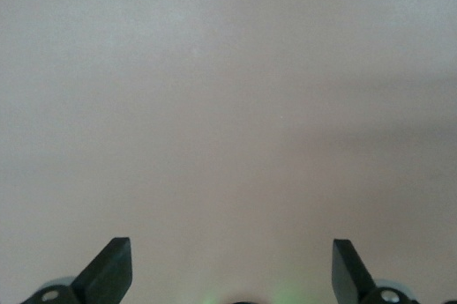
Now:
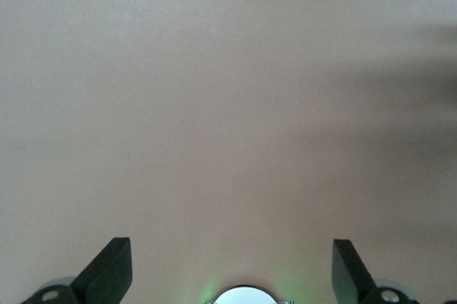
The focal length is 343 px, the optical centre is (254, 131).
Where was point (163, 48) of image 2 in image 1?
[148, 71]
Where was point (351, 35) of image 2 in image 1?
[330, 49]
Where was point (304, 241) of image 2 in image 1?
[298, 255]
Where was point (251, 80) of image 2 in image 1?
[235, 97]
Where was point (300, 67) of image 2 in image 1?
[282, 82]
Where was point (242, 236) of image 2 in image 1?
[235, 253]
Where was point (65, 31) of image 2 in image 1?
[52, 59]
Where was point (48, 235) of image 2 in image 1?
[43, 261]
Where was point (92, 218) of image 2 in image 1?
[85, 241]
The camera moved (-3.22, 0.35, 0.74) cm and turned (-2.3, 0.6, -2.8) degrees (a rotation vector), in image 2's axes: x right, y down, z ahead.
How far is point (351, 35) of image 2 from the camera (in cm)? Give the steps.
Match in image 1: (330, 49)
Lens distortion: small
Without the rotation = (330, 49) rotated by (2.3, -0.6, 2.8) degrees = (331, 38)
Parallax in x = 331 - 351 = -20 px
Pixels from centre = 331 - 254 = 77 px
Depth = (focal length · move right - pixels from centre · move ahead) / parallax = (343 · (-3.22) - 77 · 0.74) / (-20) = (-1104.46 - 56.98) / (-20) = -1161.44 / (-20) = 58.1 cm
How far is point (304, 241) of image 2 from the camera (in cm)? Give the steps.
Match in image 1: (298, 255)
Lens distortion: small
Without the rotation = (298, 255) rotated by (2.3, -0.6, 2.8) degrees = (288, 241)
Parallax in x = 288 - 304 = -16 px
Pixels from centre = 288 - 254 = 34 px
Depth = (focal length · move right - pixels from centre · move ahead) / parallax = (343 · (-3.22) - 34 · 0.74) / (-16) = (-1104.46 - 25.16) / (-16) = -1129.62 / (-16) = 70.6 cm
